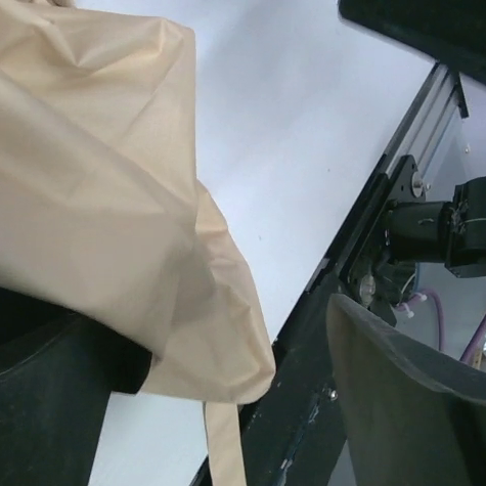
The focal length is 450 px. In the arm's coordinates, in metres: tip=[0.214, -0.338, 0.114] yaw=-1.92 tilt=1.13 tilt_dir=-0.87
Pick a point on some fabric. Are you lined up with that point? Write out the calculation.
Fabric: pixel (6, 173)
Going straight down, the gripper lands at: (79, 285)
Error right in the picture ≈ -0.070 m
Error up in the picture ≈ 0.033 m
Picture right, in the arm's axes = (cos(yaw), sin(yaw)) = (cos(-1.92), sin(-1.92)) = (-0.342, -0.940)
Picture up, in the arm's axes = (-sin(yaw), cos(yaw)) = (0.940, -0.342)
Move = error right · picture right + error up · picture up = -0.070 · (-0.342, -0.940) + 0.033 · (0.940, -0.342) = (0.055, 0.055) m
Goal = tip + move = (0.214, -0.338) + (0.055, 0.055) = (0.269, -0.283) m
Distance to move = √(0.055² + 0.055²) = 0.078 m
Lined up (within 0.02 m)? 0.078 ≥ 0.02, so no
